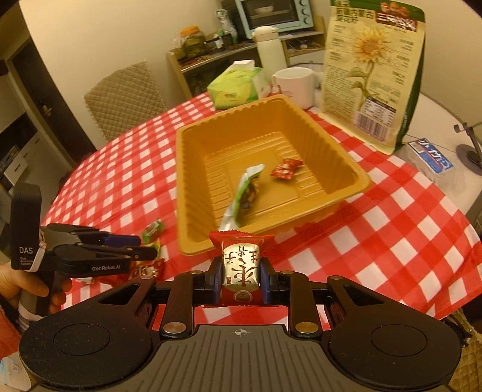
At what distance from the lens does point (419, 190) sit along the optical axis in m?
0.243

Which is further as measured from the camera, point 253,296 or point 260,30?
point 260,30

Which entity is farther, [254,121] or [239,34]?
[239,34]

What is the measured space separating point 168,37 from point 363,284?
4.982 feet

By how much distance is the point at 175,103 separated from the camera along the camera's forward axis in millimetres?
1369

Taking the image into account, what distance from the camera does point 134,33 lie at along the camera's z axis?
94.1 cm

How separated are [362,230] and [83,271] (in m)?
0.312

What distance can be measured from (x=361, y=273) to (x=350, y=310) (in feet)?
0.607

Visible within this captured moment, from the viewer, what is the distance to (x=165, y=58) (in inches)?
44.31

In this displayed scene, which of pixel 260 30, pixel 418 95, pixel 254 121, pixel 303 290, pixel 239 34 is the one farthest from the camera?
pixel 239 34

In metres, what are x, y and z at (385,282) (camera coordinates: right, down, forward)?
(0.157, 0.080, 0.199)

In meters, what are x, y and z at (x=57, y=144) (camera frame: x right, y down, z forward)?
(-2.619, -0.927, 2.343)

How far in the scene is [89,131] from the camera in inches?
48.51

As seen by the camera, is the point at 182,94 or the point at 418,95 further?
the point at 182,94

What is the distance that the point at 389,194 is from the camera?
26.0cm

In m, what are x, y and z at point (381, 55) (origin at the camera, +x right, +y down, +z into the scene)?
(0.220, -0.240, 0.238)

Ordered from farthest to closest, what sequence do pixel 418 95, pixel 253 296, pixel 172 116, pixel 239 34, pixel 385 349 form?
1. pixel 239 34
2. pixel 172 116
3. pixel 418 95
4. pixel 253 296
5. pixel 385 349

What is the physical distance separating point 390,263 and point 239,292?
19.6 centimetres

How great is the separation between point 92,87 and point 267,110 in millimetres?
1340

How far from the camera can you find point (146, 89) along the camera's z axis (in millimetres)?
1079

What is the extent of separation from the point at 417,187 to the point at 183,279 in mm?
324

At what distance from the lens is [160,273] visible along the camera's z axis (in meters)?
0.280

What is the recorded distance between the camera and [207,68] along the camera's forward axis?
1.276m
